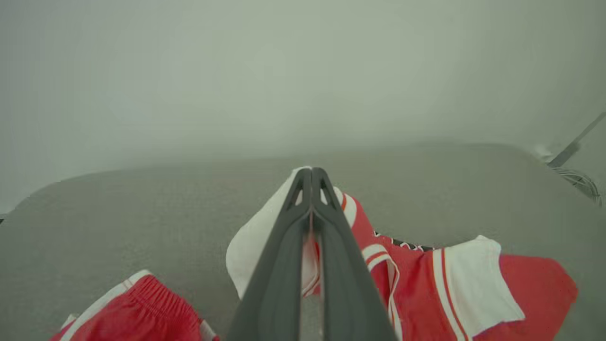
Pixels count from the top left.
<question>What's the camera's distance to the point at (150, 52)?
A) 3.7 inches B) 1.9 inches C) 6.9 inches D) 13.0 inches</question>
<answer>D</answer>
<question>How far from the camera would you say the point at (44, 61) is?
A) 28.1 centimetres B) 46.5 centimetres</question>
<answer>A</answer>
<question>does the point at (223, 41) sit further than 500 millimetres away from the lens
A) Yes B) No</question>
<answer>B</answer>
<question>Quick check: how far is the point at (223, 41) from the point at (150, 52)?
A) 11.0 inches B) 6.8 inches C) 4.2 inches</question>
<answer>C</answer>
